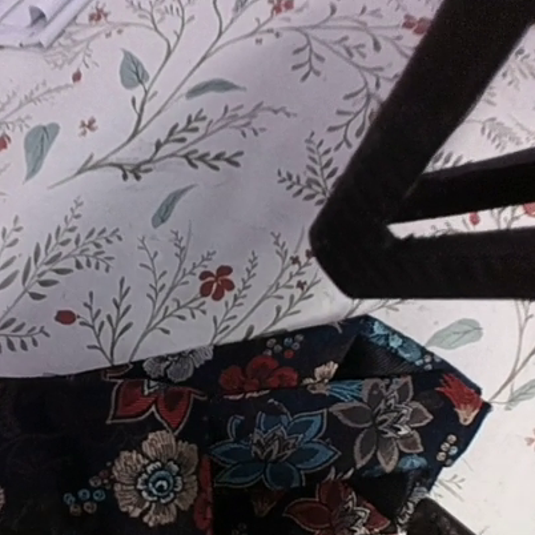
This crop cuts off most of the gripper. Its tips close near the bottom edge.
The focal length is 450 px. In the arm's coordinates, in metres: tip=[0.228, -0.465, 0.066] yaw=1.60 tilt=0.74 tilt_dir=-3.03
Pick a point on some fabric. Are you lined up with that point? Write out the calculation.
Fabric: pixel (294, 438)
Going straight down, the gripper lands at: (240, 498)
Offset right in the picture ≈ 0.018 m
Offset up in the picture ≈ 0.019 m
Picture right, in the arm's axes = (cos(yaw), sin(yaw)) = (cos(1.60), sin(1.60)) = (-0.029, 1.000)
Picture up, in the arm's axes = (-sin(yaw), cos(yaw)) = (-1.000, -0.029)
Move = offset right × picture right + offset up × picture up = 0.018 × (-0.029, 1.000) + 0.019 × (-1.000, -0.029) = (-0.020, 0.017) m
New position = tip + move = (0.228, -0.465) + (-0.020, 0.017) = (0.208, -0.448) m
Distance to move = √((-0.020)² + 0.017²) = 0.026 m
Lined up (within 0.02 m)? 0.026 ≥ 0.02, so no
